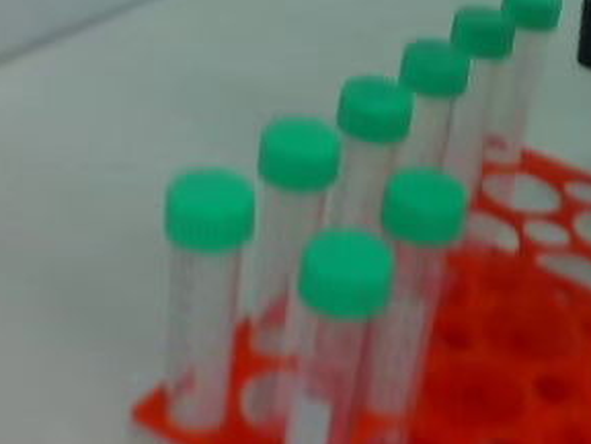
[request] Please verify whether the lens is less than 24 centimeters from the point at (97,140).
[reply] no
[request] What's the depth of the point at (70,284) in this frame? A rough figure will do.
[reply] 45 centimeters
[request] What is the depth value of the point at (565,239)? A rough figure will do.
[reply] 43 centimeters
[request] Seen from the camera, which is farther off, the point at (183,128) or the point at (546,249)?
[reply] the point at (183,128)
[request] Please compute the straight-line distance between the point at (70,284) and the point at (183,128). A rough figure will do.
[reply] 12 centimeters
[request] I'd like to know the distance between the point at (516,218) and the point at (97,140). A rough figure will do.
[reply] 19 centimeters
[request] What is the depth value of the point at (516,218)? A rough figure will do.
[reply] 42 centimeters
